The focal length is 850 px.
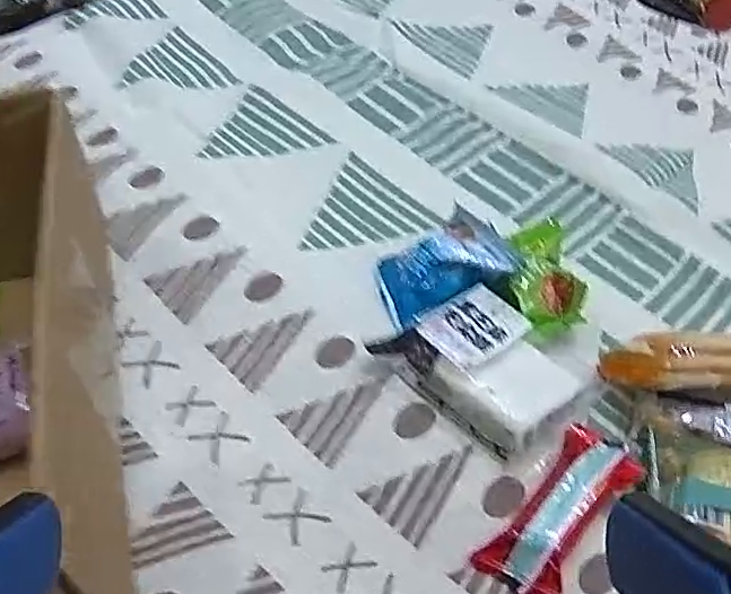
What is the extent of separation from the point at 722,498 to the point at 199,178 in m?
0.285

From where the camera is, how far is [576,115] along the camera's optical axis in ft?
1.641

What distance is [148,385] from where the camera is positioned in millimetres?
333

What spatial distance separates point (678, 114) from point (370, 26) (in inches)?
8.38

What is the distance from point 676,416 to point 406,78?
28.0 centimetres

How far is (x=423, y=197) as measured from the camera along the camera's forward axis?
0.434 metres

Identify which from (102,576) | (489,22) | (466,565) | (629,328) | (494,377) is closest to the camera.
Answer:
(102,576)

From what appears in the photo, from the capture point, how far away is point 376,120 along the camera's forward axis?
47.7cm

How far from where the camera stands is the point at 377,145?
1.507ft

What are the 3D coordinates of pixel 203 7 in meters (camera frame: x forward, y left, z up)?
(0.540, 0.109, 0.197)

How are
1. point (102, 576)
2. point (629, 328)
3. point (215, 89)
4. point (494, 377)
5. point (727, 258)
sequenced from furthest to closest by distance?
point (215, 89) → point (727, 258) → point (629, 328) → point (494, 377) → point (102, 576)

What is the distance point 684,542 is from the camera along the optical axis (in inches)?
4.40

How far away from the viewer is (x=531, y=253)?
0.372m

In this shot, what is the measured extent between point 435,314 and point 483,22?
1.022ft

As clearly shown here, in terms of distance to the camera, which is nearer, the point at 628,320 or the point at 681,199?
the point at 628,320

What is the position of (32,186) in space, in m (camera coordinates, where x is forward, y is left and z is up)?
(0.325, 0.137, 0.046)

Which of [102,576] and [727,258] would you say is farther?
[727,258]

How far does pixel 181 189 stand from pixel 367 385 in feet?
0.472

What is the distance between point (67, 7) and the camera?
131.7 centimetres

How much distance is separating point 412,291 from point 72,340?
6.47 inches

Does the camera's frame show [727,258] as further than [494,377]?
Yes

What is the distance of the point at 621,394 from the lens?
0.350 meters

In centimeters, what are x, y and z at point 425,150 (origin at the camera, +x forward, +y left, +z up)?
(46.5, -3.4, 8.2)
